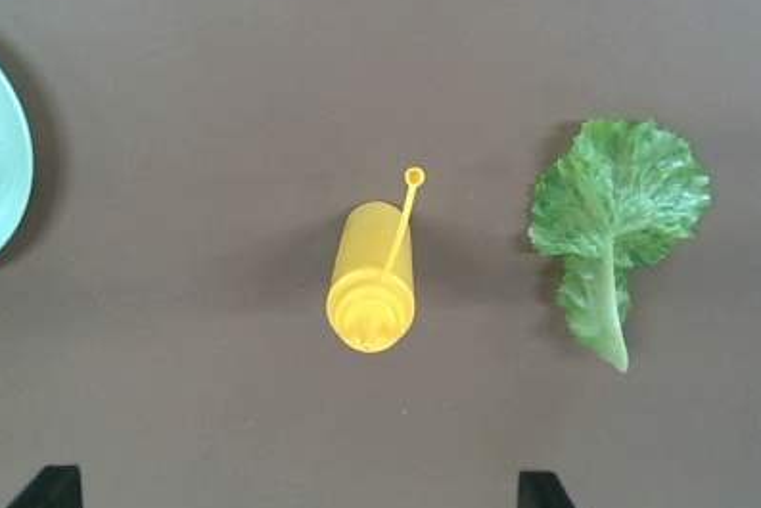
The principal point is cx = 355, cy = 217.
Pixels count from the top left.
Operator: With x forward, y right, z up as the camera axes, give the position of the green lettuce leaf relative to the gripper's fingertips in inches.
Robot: (13.3, 7.6, 3.0)
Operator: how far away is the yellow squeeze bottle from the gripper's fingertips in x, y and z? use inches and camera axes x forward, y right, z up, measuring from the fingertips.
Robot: (8.8, 0.7, 0.5)
